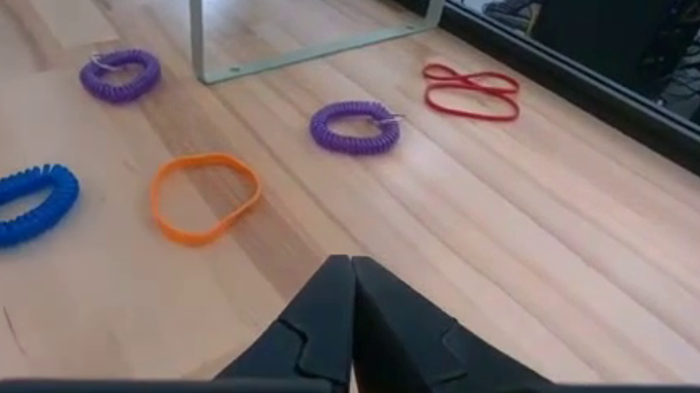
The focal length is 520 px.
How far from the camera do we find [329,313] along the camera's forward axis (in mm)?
77

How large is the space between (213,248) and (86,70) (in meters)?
0.17

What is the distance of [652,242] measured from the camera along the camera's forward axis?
28.8 centimetres

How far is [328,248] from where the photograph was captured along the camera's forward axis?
0.25m

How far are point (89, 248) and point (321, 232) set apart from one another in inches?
4.20

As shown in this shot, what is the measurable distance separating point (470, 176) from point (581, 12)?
2.22 metres

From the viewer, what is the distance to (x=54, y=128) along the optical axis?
282 millimetres

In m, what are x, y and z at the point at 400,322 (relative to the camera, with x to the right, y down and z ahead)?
(0.007, 0.018, 0.075)

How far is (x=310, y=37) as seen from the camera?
0.41 meters

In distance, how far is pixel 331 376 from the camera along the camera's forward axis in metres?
0.06

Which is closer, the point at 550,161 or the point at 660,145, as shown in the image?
the point at 550,161

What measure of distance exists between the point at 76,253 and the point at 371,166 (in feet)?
0.52

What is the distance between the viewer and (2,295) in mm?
200

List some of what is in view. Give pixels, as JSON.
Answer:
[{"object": "orange band", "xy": [205, 195]}]

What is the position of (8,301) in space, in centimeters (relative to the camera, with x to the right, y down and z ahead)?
(-13.6, 4.2, 19.8)

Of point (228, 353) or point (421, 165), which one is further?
point (421, 165)

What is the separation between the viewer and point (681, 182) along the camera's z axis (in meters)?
0.34

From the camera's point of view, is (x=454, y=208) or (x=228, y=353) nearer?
(x=228, y=353)
